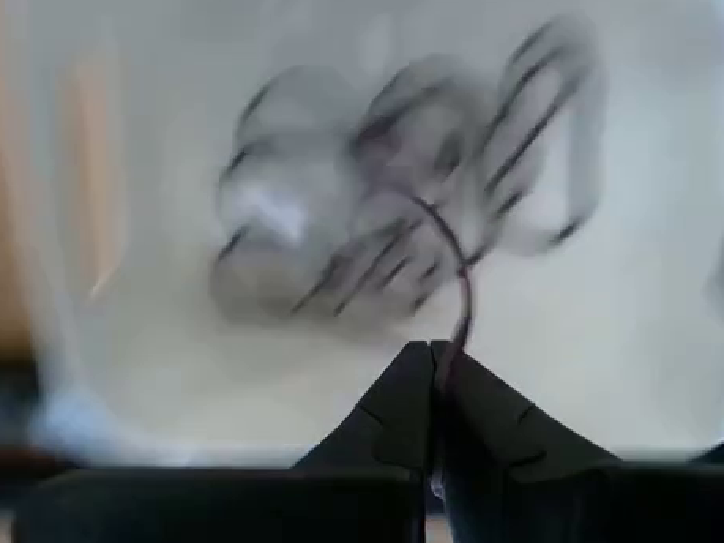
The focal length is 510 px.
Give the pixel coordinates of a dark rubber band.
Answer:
(467, 316)

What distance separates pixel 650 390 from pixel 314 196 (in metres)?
0.14

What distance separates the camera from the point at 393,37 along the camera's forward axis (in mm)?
174

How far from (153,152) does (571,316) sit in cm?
16.9

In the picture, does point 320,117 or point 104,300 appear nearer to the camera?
point 320,117

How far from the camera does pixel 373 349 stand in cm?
20.7

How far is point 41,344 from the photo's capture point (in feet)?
0.67

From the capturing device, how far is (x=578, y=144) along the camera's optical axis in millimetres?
194

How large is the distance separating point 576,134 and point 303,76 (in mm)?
104

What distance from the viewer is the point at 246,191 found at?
192 millimetres

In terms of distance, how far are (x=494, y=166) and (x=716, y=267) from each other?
85 millimetres

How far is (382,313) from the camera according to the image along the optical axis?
218 mm

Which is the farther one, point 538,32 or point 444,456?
point 538,32

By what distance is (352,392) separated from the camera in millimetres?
197

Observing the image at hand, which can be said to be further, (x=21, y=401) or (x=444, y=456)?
(x=21, y=401)

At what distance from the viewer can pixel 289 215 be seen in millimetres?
197

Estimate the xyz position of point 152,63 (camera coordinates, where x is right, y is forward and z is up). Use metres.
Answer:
(-0.069, 0.173, 0.069)

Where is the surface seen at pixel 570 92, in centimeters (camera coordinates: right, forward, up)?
(7.7, 18.6, 6.6)
